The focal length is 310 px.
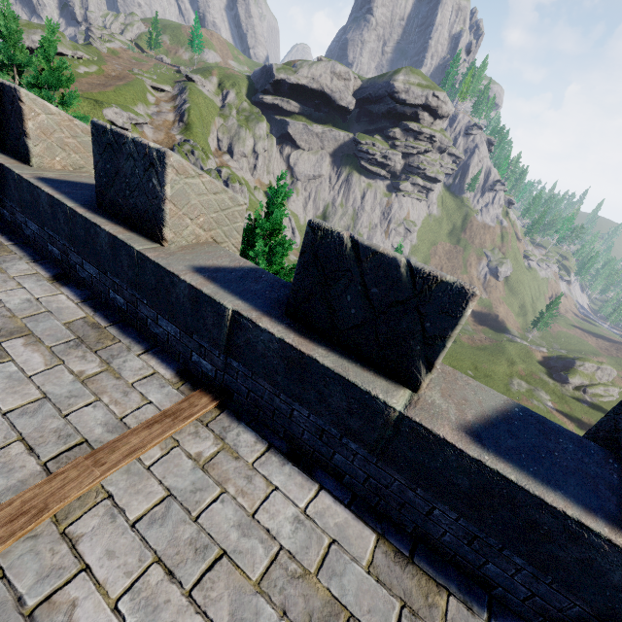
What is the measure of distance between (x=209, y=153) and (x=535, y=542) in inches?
2686

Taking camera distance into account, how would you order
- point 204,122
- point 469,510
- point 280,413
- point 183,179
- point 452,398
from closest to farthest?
point 469,510 → point 452,398 → point 280,413 → point 183,179 → point 204,122

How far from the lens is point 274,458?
279cm

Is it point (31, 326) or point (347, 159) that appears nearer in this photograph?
point (31, 326)

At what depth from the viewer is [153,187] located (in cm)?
321

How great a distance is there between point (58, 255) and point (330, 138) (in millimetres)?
83281

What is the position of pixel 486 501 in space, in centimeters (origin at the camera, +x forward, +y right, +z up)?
(207, 117, -127)

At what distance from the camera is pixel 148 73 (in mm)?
63688

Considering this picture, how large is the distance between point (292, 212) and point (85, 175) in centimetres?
7448

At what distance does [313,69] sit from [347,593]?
90.0 meters

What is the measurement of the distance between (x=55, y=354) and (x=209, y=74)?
92.5 meters

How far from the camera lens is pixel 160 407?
2926mm

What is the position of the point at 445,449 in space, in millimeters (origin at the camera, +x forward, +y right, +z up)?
(2105, 911, -938)

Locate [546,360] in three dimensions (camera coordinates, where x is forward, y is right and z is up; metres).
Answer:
(69.44, 52.62, -10.96)

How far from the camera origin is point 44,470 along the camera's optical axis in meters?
2.26

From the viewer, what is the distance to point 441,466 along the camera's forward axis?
216 cm

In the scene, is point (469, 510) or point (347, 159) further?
point (347, 159)

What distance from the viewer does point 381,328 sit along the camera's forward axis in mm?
2398

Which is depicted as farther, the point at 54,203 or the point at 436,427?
the point at 54,203

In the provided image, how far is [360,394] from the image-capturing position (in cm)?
233

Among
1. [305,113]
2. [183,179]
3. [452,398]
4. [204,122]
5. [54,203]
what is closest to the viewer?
[452,398]

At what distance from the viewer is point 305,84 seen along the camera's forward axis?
235ft

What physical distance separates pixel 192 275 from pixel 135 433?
58.5 inches
